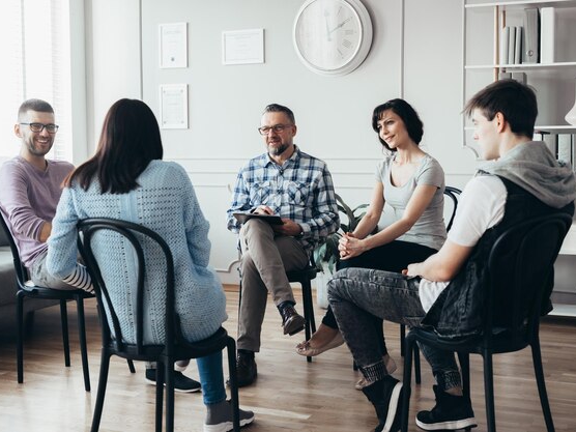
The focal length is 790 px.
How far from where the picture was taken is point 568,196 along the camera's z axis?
2277 mm

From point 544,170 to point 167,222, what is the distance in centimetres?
108

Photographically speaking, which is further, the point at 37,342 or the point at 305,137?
the point at 305,137

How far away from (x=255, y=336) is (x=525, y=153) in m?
1.49

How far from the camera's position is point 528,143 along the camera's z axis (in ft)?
7.45

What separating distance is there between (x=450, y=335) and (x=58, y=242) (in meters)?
1.20

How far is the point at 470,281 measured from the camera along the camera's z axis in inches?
87.5

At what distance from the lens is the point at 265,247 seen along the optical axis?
3.36 meters

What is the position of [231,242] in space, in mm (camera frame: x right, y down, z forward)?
(-409, 195, 5729)

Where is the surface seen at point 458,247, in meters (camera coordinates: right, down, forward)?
(0.48, 0.09, 2.23)

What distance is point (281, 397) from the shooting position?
3131 mm

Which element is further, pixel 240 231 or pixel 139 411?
pixel 240 231

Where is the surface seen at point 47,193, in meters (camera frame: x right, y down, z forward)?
(-1.08, -0.10, 3.55)

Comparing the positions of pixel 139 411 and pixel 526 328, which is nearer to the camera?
pixel 526 328

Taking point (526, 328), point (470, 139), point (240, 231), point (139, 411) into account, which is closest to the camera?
point (526, 328)

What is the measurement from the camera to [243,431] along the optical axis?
2.75 metres

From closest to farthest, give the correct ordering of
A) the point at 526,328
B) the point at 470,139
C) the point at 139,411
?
the point at 526,328 → the point at 139,411 → the point at 470,139

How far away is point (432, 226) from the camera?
127 inches

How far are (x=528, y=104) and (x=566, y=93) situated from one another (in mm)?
2607

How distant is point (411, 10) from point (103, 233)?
342 centimetres

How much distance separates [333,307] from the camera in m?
2.68

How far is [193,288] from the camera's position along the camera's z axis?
2309mm

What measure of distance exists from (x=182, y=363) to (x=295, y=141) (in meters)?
2.49
